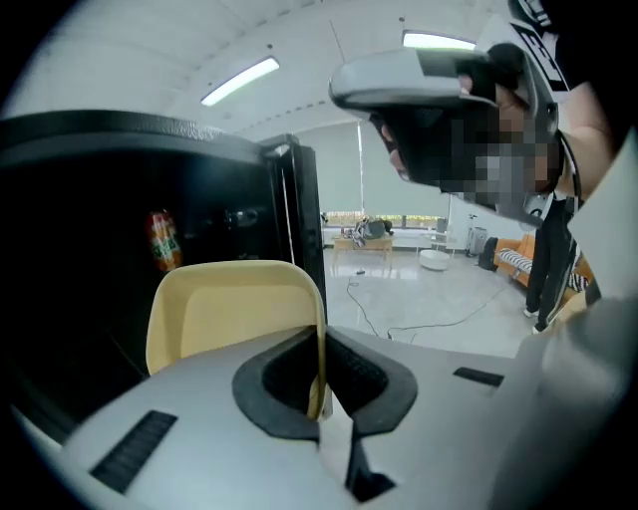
So how far away from us is point (396, 259) in this picture, in m? No need to be exact. Tell me briefly.
The depth of point (396, 259) is 3.3 metres.

From where this photo was taken, how far away is point (433, 231), in m? No need to be exact. Tell me briefly.
By my estimate, point (433, 231) is 4.0 metres from the camera.

How far is point (457, 259) from me, looking through this camera, in m? No need to be exact. Tell me briefly.
Point (457, 259) lies at roughly 3.0 metres from the camera.

Depth comparison between point (293, 118) and point (450, 214): which is farther? Use a full sentence.
Between point (293, 118) and point (450, 214), the one lying at greater depth is point (450, 214).

whats closer to the camera point (363, 175) or point (391, 277)
Use a full sentence.
Of point (363, 175) and point (391, 277), the shallower in depth is point (391, 277).

